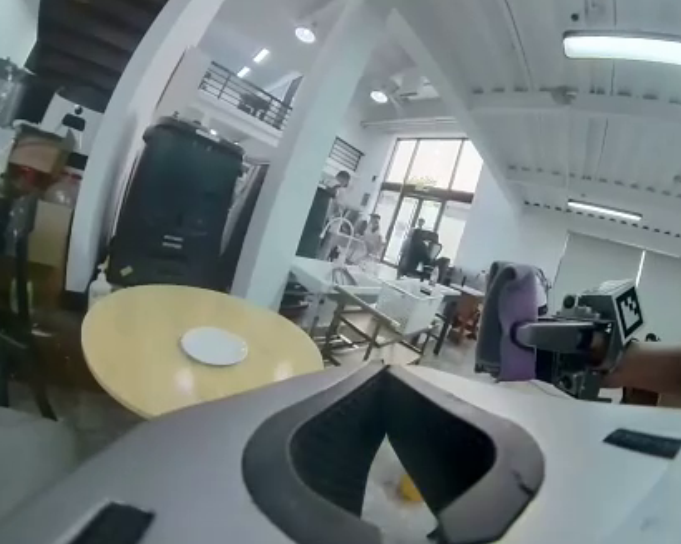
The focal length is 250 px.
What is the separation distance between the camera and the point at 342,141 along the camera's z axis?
530.2cm

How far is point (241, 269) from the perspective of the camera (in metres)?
1.357

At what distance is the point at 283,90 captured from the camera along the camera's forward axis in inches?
219.09

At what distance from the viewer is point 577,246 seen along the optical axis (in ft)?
11.794

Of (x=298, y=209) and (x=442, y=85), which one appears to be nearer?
(x=298, y=209)

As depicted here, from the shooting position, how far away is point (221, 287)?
1.680 meters

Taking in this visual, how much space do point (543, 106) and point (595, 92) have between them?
49.2cm

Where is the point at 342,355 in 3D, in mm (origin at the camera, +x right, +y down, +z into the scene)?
(6, 426, 1273)

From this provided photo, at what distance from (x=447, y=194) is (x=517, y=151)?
7.307ft

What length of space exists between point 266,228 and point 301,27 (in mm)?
5439

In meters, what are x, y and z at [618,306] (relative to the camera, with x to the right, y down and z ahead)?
(0.304, 0.052, 0.180)

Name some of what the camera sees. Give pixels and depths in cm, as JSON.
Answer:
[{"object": "plate", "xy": [213, 347], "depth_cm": 56.2}]

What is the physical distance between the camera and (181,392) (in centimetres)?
40.5

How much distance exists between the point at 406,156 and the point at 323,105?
5163 millimetres

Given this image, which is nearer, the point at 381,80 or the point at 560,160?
the point at 560,160

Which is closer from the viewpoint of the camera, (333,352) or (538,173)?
(333,352)

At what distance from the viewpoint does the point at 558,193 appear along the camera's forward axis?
2988 mm

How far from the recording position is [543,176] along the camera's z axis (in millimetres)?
2846
